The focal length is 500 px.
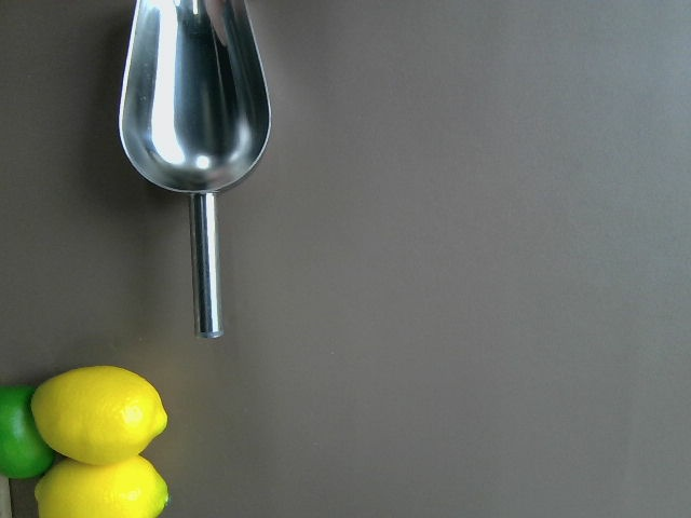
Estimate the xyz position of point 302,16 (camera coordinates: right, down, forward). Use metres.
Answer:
(-0.031, -0.170, 0.353)

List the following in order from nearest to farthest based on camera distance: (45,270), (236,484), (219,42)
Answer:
1. (219,42)
2. (45,270)
3. (236,484)

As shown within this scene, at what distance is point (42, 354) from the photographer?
15.06 inches

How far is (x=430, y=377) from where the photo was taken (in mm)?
393

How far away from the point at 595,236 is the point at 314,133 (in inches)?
8.92

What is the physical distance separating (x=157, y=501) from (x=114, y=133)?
270mm

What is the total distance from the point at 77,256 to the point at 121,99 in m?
0.125

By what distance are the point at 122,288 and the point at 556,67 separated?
36.0cm

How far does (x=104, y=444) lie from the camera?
33.3 centimetres

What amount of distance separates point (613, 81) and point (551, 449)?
289 mm

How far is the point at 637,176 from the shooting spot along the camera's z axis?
0.375m

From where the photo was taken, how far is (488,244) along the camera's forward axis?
38.0 centimetres

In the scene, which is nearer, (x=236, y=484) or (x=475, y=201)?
(x=475, y=201)

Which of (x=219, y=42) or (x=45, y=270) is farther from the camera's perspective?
(x=45, y=270)

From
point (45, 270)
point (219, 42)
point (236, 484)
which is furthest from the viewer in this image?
point (236, 484)

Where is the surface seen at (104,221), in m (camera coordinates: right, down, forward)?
(-0.180, -0.026, 0.370)

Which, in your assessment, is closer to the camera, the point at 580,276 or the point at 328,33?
the point at 328,33

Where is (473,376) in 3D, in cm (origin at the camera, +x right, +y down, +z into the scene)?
(10.0, 9.4, 39.4)

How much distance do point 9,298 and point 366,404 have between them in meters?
0.284

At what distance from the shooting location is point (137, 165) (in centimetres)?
31.9

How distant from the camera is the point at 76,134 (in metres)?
0.360

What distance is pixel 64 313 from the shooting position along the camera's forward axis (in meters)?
0.379

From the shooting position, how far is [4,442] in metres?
0.346
